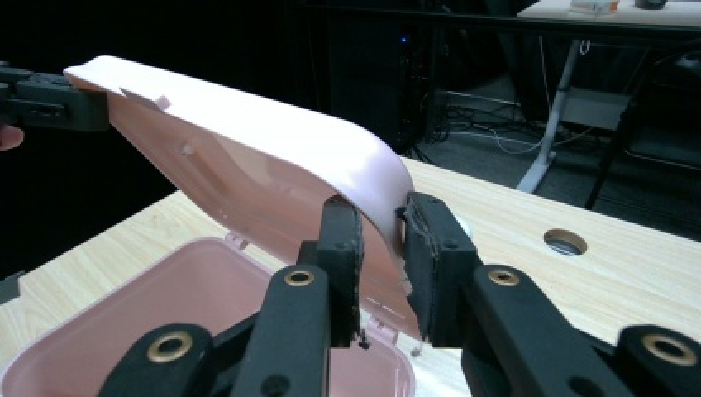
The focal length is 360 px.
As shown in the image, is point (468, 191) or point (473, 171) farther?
point (473, 171)

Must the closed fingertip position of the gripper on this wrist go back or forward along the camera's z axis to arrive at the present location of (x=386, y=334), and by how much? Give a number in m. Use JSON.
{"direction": "forward", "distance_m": 0.111}

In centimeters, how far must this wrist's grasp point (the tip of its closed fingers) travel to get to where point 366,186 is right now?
1.8

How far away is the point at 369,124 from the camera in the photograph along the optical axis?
5.971 feet

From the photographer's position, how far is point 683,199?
145.7cm

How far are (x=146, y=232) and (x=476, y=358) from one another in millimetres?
548

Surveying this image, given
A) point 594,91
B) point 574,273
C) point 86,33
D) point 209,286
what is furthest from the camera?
point 594,91

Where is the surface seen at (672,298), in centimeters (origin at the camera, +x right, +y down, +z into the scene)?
(34.1, 10.6, 37.8)

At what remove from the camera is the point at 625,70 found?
1444 mm

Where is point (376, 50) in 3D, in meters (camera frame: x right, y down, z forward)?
(0.117, -0.657, 1.599)

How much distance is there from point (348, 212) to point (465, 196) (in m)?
0.48

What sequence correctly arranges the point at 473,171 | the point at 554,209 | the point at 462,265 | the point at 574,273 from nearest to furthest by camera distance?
1. the point at 462,265
2. the point at 574,273
3. the point at 554,209
4. the point at 473,171

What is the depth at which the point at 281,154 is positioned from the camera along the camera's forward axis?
0.09m

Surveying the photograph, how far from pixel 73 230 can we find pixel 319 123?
1.29 metres

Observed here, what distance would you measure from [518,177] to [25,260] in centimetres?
182.5

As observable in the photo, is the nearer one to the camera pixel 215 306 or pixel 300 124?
pixel 300 124

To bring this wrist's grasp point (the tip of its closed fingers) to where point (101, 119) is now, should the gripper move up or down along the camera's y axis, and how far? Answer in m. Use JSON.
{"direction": "up", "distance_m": 0.052}

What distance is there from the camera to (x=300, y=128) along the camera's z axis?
0.10 metres

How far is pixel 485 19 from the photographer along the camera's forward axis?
103.8 centimetres

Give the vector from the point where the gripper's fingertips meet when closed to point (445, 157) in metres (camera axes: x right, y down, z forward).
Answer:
(0.477, -0.209, 1.713)

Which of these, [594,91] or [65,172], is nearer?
[65,172]

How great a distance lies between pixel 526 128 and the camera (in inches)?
78.71

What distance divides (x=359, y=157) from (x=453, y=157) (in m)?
1.81

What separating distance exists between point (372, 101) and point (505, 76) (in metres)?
0.86

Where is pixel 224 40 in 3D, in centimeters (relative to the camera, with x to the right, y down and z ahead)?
(-47.9, -59.9, 136.2)

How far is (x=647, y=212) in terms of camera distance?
1.41m

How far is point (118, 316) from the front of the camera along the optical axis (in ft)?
0.89
